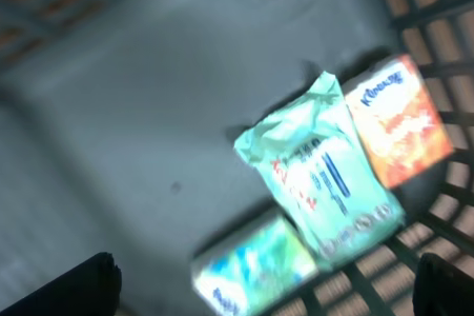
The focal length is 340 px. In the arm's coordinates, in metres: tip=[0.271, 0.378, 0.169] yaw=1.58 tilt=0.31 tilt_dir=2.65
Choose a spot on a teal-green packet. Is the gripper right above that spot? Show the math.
Teal-green packet: pixel (301, 146)
Going straight down, the gripper lands at: (218, 159)
Gap right in the picture ≈ 0.053 m
Gap up in the picture ≈ 0.013 m
Picture right, in the arm's axes = (cos(yaw), sin(yaw)) = (cos(1.58), sin(1.58)) = (-0.009, 1.000)
Picture up, in the arm's axes = (-sin(yaw), cos(yaw)) = (-1.000, -0.009)
Move = gap right * picture right + gap up * picture up = 0.053 * (-0.009, 1.000) + 0.013 * (-1.000, -0.009) = (-0.013, 0.053) m
Goal = tip + move = (0.271, 0.378) + (-0.013, 0.053) = (0.258, 0.431) m
Distance to move = sqrt((-0.013)^2 + 0.053^2) = 0.055 m
Lined up (within 0.02 m)? 0.055 >= 0.02, so no
